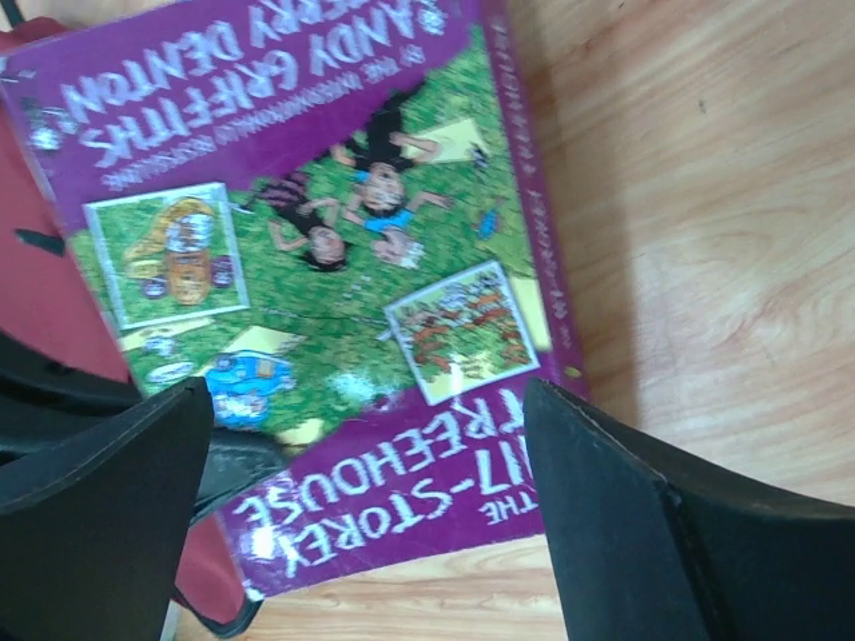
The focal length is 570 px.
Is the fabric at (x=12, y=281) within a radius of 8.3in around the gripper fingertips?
nope
